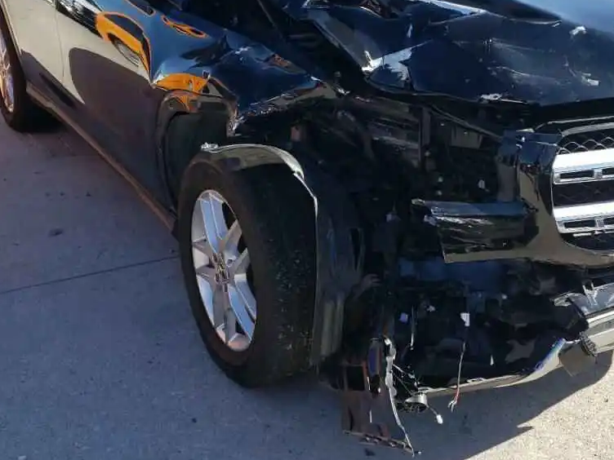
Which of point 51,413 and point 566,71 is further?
point 51,413

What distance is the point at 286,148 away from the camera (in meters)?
2.96

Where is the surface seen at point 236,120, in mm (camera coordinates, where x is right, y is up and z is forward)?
(-233, 363, 2926)

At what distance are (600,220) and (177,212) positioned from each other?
1656 mm

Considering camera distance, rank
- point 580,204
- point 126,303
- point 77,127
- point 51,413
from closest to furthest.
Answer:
point 580,204, point 51,413, point 126,303, point 77,127

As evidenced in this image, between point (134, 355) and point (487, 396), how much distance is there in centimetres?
140

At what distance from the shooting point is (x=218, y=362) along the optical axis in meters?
3.37

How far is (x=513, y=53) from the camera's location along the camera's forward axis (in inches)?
102

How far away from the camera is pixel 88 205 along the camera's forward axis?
201 inches

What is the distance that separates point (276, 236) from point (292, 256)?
0.08 meters

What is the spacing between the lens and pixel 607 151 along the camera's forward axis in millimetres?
2526

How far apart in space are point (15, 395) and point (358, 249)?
1.49 meters

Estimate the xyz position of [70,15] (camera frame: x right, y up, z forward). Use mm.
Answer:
(-1173, 1071, 4438)

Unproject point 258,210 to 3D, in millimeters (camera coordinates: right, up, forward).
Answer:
(-156, 62, 2867)

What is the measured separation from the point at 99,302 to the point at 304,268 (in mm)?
1463

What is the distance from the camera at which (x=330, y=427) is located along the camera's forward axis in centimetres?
314

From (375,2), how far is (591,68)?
2.36 feet

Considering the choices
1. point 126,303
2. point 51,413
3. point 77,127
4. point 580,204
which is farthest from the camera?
point 77,127

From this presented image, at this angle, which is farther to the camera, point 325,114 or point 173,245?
point 173,245

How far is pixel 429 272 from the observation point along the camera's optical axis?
105 inches

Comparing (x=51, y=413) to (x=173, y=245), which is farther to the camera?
(x=173, y=245)

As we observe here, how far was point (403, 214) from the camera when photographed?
2776 mm

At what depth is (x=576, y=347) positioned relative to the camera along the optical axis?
8.54ft
